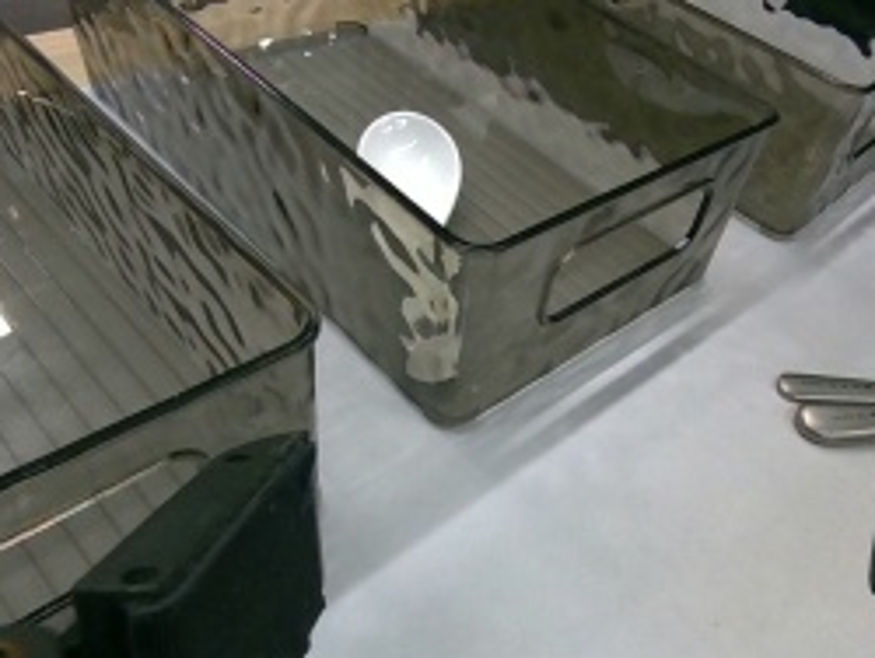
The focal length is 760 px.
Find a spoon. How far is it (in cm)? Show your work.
Location: (407, 148)
Edge pixels: (375, 119), (458, 189)
Size in pixels = √((458 − 375)² + (189 − 119)²) = 109 px
Physical size ≈ 4.6 cm
Depth = focal length × physical size ÷ size in pixels = 760 × 4.6 ÷ 109 = 32.1 cm
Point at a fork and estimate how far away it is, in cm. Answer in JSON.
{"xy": [834, 397], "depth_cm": 29.3}
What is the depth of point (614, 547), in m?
0.24
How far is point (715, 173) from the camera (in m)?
0.26
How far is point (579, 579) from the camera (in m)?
0.23
